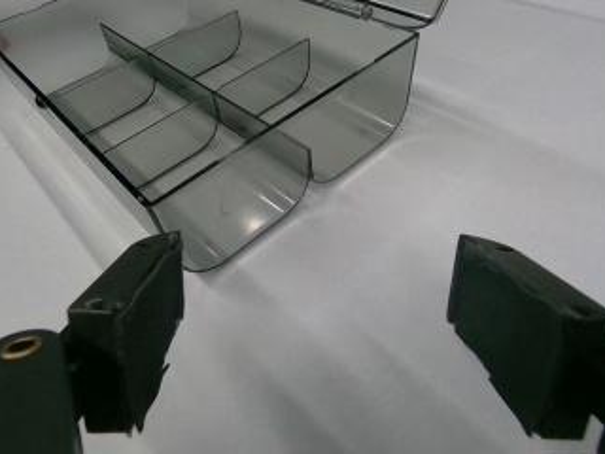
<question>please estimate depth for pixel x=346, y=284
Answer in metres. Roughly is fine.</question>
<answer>0.14 m from the camera.</answer>
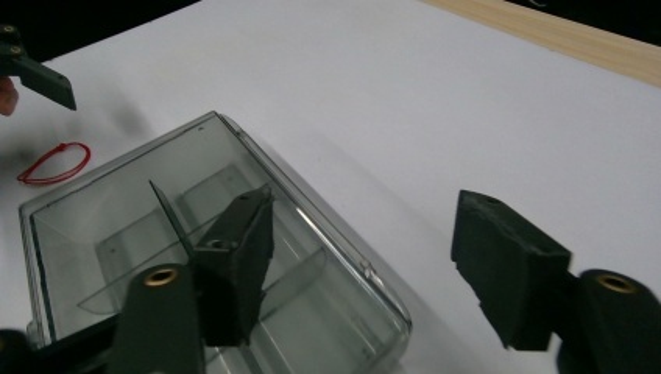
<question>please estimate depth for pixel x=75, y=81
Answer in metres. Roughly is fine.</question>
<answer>0.38 m from the camera.</answer>
